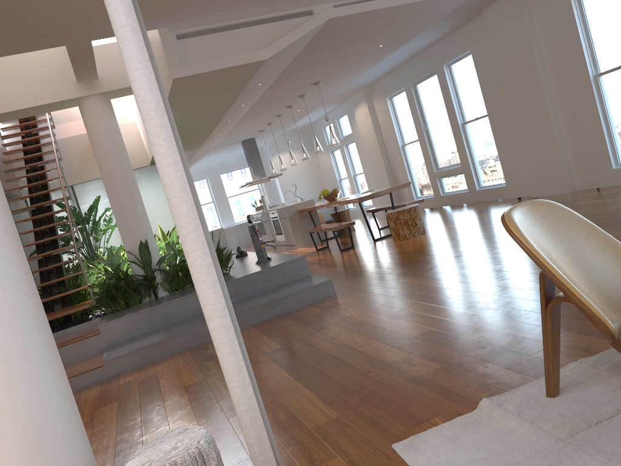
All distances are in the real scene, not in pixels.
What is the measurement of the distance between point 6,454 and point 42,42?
3.66 meters

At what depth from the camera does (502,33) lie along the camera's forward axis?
7260 mm

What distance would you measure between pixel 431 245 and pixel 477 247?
96 cm

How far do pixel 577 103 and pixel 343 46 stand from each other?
2.98 m

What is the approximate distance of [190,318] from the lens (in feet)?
17.0

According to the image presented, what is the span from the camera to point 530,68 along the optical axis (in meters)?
7.00

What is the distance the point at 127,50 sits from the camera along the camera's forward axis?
5.97 feet

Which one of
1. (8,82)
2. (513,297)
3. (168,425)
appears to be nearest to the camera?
(168,425)

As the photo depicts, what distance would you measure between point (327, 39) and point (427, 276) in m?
2.91

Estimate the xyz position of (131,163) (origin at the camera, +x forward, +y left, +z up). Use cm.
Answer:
(971, 323, 125)

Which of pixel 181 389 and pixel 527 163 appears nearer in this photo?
pixel 181 389

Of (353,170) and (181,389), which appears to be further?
(353,170)

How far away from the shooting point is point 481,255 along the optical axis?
482cm

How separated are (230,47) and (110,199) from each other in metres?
2.05

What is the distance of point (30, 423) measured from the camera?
1.55 m

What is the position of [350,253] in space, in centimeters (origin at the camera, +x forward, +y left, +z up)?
(749, -56, -28)

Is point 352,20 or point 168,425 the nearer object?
point 168,425

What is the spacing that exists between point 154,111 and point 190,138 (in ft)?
21.2

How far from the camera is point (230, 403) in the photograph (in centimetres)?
297

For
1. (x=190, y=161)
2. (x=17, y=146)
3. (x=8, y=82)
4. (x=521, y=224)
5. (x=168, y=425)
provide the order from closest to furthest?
(x=521, y=224)
(x=168, y=425)
(x=8, y=82)
(x=17, y=146)
(x=190, y=161)

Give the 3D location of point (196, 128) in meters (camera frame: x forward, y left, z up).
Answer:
(7.50, 1.58, 1.45)

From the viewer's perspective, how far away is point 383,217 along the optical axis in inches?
452

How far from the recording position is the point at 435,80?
9258 millimetres
